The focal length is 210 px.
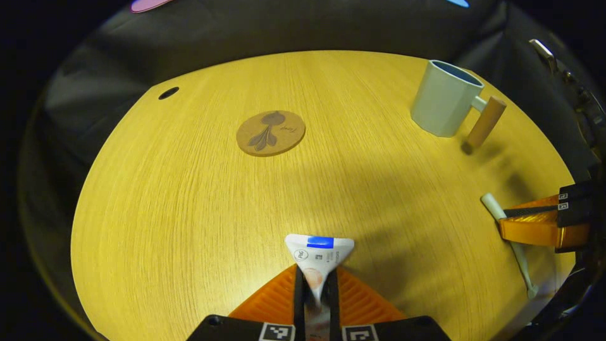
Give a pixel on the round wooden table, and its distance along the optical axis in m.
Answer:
[200,211], 0.164 m

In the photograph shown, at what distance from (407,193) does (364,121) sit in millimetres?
118

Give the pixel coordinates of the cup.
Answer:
(445, 97)

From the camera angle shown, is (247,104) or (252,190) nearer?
(252,190)

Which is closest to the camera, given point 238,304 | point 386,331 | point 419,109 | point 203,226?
point 386,331

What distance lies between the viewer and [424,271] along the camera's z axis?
0.119 meters

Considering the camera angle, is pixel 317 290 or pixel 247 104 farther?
pixel 247 104

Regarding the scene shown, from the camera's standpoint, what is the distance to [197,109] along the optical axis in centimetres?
27.9

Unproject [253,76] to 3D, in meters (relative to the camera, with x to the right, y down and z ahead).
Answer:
(-0.096, -0.205, 0.345)

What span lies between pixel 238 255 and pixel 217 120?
197 mm

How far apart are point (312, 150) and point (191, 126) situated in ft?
0.590

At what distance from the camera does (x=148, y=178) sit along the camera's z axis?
19.6 cm

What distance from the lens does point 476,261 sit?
0.113 metres

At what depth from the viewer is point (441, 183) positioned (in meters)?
0.172

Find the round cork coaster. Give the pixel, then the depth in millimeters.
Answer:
(270, 133), 217 millimeters

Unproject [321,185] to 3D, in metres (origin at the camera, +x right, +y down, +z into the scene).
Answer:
(0.016, 0.015, 0.174)

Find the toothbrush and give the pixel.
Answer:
(519, 254)

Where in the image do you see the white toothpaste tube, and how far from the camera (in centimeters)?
(318, 255), 12.2 centimeters

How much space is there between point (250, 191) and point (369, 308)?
13.9 centimetres

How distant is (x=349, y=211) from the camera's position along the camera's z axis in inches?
6.21

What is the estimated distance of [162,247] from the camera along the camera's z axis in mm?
142

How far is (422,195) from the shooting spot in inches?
6.40
